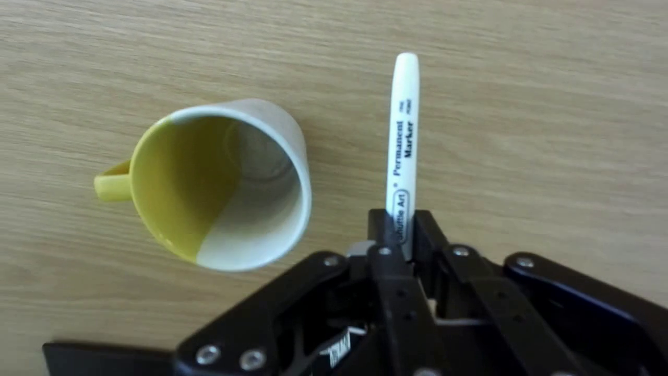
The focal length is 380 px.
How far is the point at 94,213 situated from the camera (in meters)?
0.340

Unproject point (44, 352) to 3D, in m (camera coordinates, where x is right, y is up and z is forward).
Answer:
(-0.311, -0.173, 0.410)

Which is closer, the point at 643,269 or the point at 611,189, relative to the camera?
the point at 611,189

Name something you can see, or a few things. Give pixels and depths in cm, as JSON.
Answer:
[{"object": "mug", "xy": [203, 179], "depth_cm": 27.8}, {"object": "gripped marker", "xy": [402, 130], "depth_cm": 15.7}]

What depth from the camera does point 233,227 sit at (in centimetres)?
26.2

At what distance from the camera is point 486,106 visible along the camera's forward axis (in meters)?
0.279

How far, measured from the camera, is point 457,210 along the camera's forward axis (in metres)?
0.317

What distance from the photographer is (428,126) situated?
288 millimetres

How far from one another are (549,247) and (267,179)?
24.5 cm

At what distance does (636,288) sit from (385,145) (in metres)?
0.260

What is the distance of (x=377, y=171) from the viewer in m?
0.307

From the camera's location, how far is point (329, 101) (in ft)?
0.935

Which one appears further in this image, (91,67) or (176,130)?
(91,67)

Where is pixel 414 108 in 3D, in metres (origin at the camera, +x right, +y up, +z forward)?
(0.032, 0.034, 0.157)

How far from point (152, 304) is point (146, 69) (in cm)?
23.1

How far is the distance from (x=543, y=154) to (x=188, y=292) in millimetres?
337

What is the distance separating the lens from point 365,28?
26.1 cm

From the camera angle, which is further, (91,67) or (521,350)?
(91,67)
